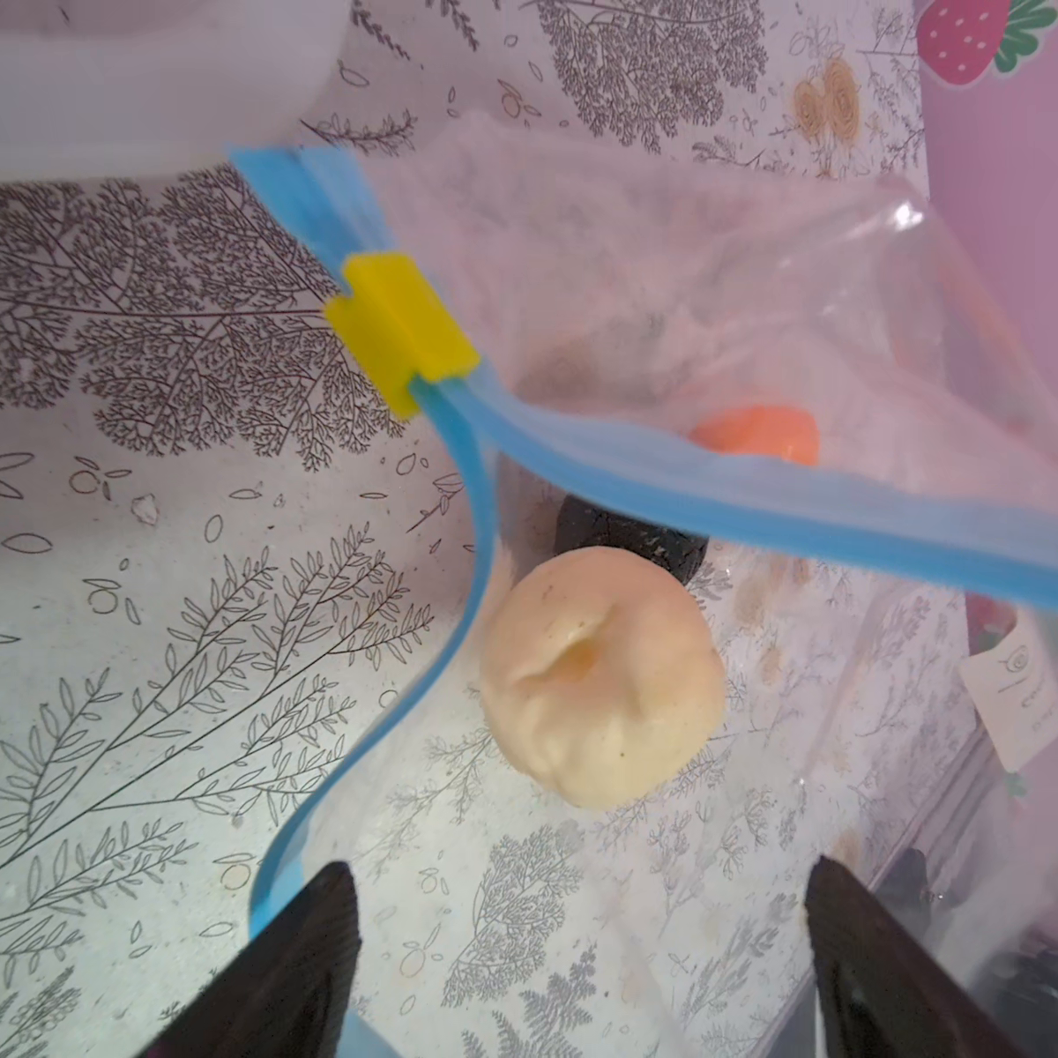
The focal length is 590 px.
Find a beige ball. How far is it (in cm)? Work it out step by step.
Position in the image: (603, 666)
Edge pixels: (511, 763), (685, 590)
Size in pixels = √((685 - 511)² + (763 - 590)²) = 245 px
True size ≈ 6.3 cm
Distance = focal length × true size / size in pixels = 590 × 6.3 / 245 = 15.2 cm
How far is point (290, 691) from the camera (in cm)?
18.2
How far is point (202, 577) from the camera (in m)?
0.167
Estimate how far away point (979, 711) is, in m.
0.545
